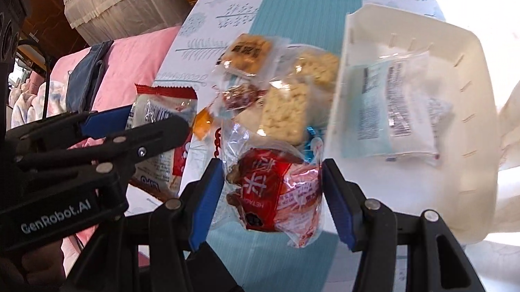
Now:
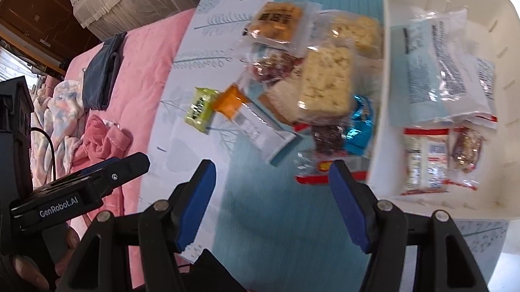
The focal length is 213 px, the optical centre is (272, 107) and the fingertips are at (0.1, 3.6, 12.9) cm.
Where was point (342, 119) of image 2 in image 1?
[294, 147]
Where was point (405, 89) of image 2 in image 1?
[356, 126]
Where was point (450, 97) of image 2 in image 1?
[396, 136]
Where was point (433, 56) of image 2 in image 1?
[384, 98]
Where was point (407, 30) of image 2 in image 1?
[368, 70]
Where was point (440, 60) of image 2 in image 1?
[391, 101]
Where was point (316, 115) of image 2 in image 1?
[272, 143]
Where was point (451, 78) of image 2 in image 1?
[398, 119]
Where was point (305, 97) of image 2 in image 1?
[264, 127]
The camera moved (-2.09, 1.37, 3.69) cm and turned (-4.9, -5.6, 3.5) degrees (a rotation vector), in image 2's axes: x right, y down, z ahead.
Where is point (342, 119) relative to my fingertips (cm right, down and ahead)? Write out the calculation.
Match in image 1: (294, 147)
Lens distortion: too large to triangulate
Depth by eye ≈ 23.1 cm
Right of the camera ≈ 7.9 cm
Down from the camera ≈ 1.3 cm
Offset = (right, down, depth) - fingertips = (7.9, 1.3, 23.1) - (0.1, 3.6, 12.9) = (7.8, -2.3, 10.2) cm
Between the fingers? no
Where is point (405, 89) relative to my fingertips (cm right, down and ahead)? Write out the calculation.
Match in image 1: (356, 126)
Lens distortion: too large to triangulate
Depth by eye ≈ 21.8 cm
Right of the camera ≈ 16.0 cm
Down from the camera ≈ -2.2 cm
Offset = (right, down, depth) - fingertips = (16.0, -2.2, 21.8) - (0.1, 3.6, 12.9) = (15.9, -5.8, 8.9) cm
Between the fingers? no
